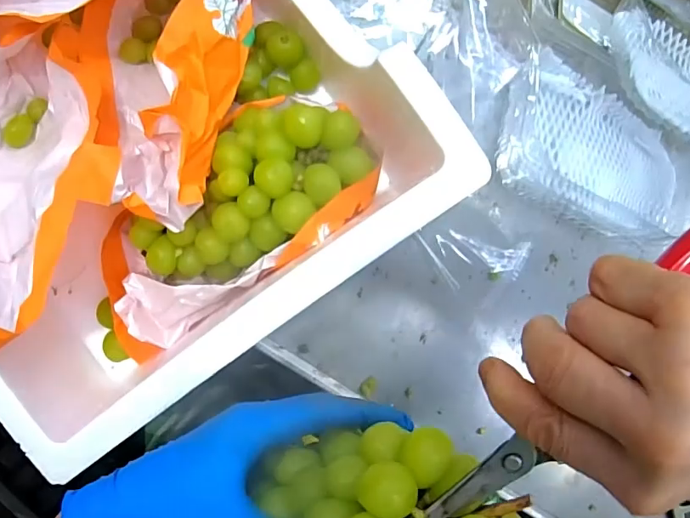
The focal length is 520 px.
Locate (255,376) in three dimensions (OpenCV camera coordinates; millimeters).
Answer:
(-113, 148, 639)

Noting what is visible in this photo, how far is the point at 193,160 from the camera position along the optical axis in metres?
0.358

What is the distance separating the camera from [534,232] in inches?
19.73

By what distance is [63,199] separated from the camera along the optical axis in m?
0.303

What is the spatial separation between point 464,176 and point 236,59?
7.62 inches

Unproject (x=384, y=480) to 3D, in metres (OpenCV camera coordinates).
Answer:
(0.017, 0.088, 0.195)

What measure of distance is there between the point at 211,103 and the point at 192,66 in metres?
0.032

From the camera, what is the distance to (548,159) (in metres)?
0.442

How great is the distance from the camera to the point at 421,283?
48.6 cm

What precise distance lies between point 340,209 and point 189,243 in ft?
0.357

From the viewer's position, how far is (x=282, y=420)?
0.240m

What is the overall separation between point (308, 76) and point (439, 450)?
32.4 centimetres

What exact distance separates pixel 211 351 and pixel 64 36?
0.309m

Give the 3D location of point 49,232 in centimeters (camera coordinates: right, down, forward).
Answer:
(-18.6, -2.4, 29.5)

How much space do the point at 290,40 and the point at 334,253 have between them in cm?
19.7

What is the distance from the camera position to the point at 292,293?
30.2 cm

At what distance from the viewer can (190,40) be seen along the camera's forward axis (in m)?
0.326

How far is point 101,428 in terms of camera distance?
28.9 centimetres
